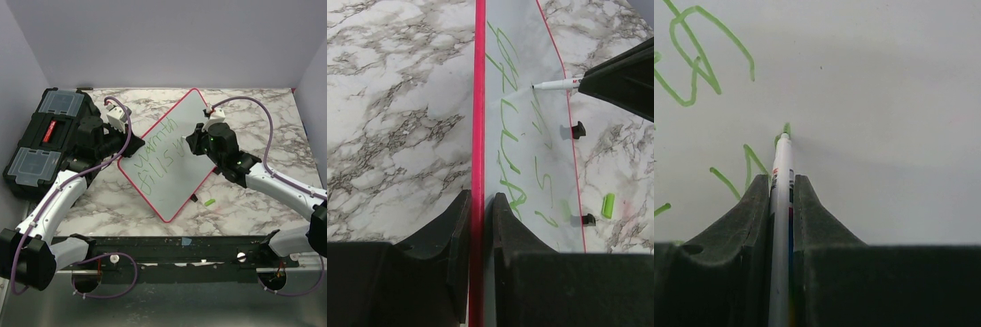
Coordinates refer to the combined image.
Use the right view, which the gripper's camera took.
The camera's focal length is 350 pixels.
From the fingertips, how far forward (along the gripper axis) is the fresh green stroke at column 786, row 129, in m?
About 0.041 m along the axis.
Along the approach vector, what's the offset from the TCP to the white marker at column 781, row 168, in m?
0.007 m or so.
